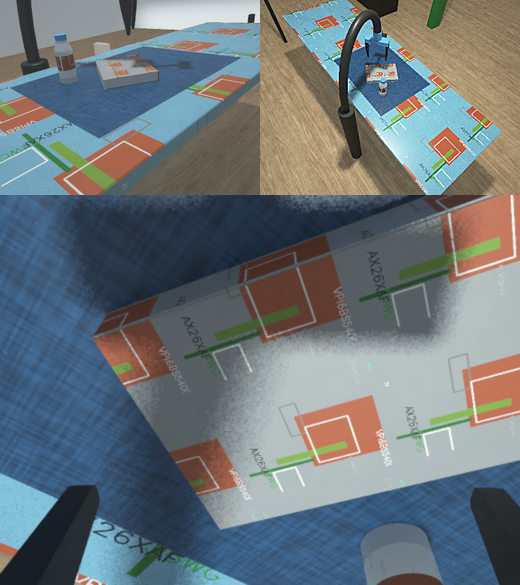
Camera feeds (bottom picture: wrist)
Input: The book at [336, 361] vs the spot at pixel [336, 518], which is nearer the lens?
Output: book at [336, 361]
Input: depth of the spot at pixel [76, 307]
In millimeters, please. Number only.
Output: 211
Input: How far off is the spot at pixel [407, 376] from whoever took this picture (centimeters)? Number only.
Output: 20.1
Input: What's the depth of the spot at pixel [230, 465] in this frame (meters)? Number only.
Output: 0.235
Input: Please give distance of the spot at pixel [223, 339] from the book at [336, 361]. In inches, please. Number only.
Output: 2.0
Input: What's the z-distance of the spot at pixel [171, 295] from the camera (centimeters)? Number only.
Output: 19.7
